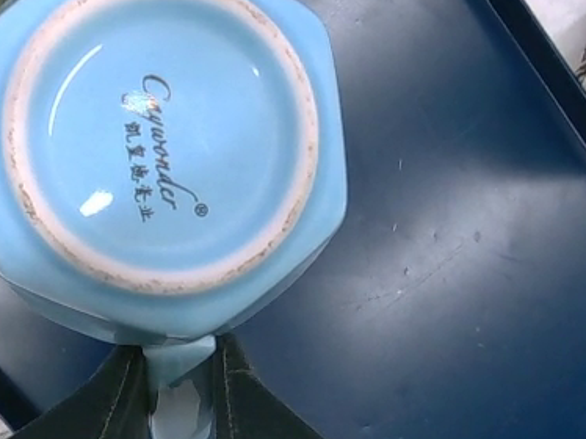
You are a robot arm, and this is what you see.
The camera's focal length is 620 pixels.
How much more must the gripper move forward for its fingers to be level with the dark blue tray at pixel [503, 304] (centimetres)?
5.1

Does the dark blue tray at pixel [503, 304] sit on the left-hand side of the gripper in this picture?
No.

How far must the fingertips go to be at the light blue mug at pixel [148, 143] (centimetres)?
6.8

